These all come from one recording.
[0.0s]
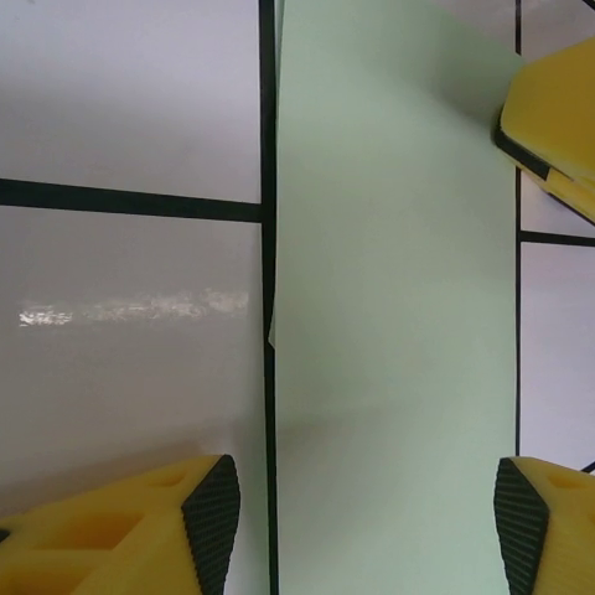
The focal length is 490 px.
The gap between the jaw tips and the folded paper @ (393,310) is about 49mm.
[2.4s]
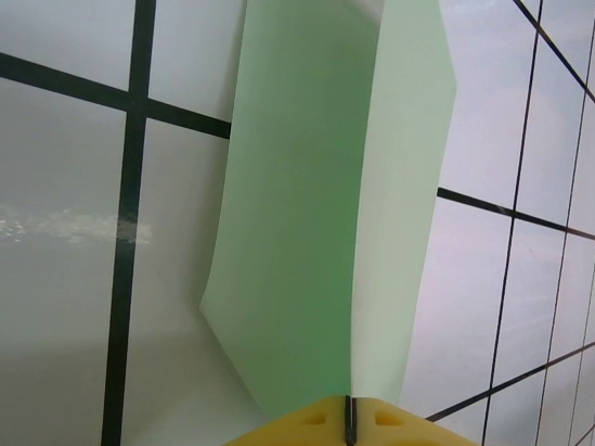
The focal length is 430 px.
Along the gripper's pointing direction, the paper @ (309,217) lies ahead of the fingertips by 46mm.
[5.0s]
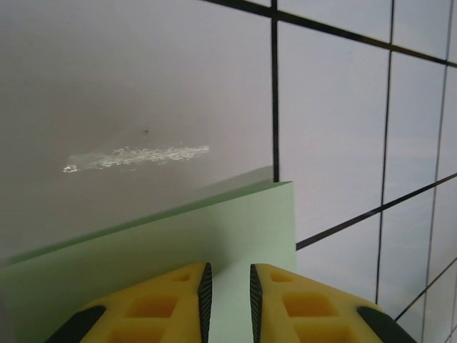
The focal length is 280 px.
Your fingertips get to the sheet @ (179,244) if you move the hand 17mm to the left, 11mm up and 3mm forward.
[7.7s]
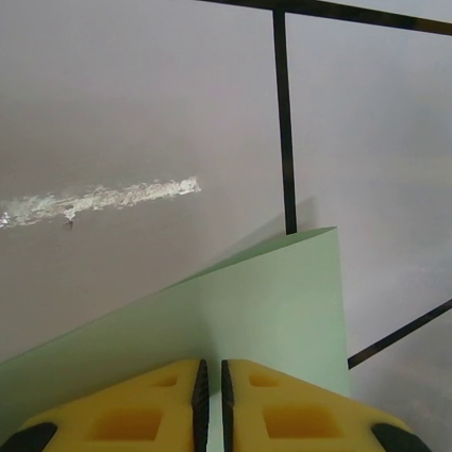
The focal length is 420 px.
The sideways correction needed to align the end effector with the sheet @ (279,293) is 16mm to the right.
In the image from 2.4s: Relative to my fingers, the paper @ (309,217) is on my left.
